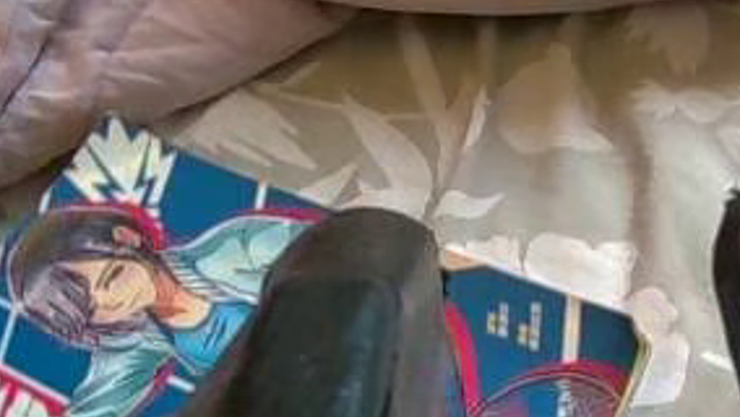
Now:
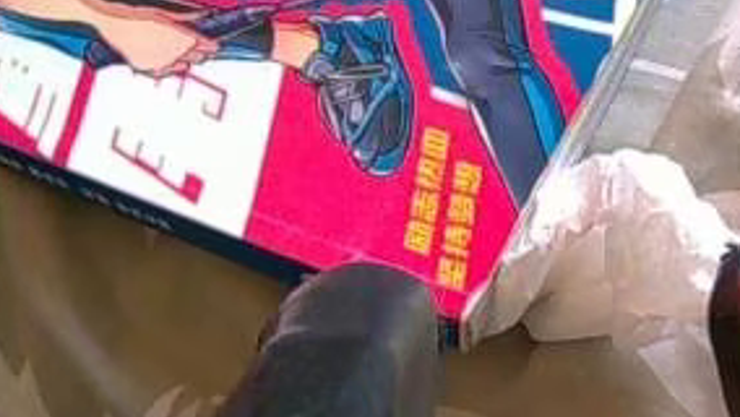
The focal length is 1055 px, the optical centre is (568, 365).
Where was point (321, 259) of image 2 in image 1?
out of view
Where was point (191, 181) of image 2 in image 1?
out of view
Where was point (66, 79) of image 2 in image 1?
out of view
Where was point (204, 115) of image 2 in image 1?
out of view
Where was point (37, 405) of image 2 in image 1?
out of view
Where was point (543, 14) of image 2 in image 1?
out of view
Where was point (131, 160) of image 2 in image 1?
out of view
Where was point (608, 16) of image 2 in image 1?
out of view
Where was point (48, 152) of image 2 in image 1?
out of view
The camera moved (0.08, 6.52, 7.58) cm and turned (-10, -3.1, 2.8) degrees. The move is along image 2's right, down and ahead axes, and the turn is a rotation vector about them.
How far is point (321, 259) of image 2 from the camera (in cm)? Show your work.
Same point in image 1: out of view, so can't triangulate
Depth by eye ≈ 20.3 cm
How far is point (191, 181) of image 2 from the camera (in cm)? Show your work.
Same point in image 1: out of view, so can't triangulate
Depth by eye ≈ 21.2 cm
